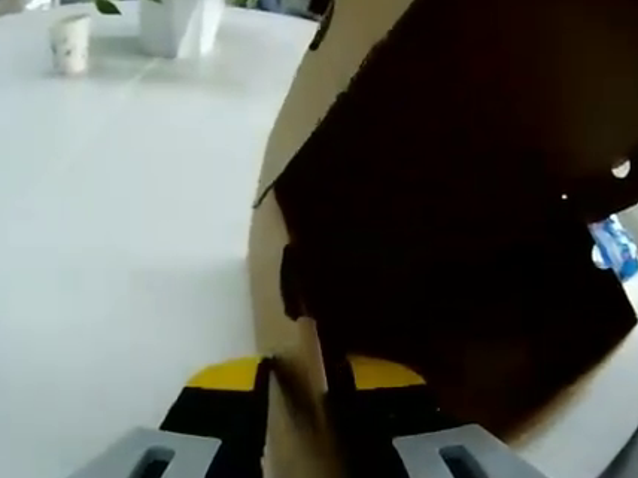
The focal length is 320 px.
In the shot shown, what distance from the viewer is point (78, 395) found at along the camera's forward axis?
0.116 metres

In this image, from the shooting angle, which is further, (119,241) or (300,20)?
(300,20)

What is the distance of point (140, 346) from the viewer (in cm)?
14.9

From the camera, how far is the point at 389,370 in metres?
0.093

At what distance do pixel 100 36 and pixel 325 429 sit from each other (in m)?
0.714

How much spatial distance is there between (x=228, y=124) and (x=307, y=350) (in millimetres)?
283

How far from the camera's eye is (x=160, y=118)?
287 millimetres

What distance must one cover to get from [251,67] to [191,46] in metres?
0.107

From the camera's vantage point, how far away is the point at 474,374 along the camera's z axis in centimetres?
17.1

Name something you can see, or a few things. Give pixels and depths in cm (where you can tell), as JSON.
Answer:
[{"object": "small paper cup", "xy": [70, 42], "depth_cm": 26.5}, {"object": "brown cardboard shoe box", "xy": [476, 146]}, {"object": "white desk", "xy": [14, 295]}]

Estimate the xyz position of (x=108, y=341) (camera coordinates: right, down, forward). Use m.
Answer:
(-0.117, 0.060, 0.142)

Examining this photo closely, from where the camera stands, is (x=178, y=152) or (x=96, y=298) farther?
(x=178, y=152)

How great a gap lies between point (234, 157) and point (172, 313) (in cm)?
16.3

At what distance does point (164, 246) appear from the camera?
0.640 ft

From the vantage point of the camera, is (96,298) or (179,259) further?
(179,259)

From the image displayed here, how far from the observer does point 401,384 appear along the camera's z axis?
0.276ft

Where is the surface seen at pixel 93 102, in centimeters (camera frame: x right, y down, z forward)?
(-26.4, -15.6, 27.4)

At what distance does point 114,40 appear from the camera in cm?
40.9
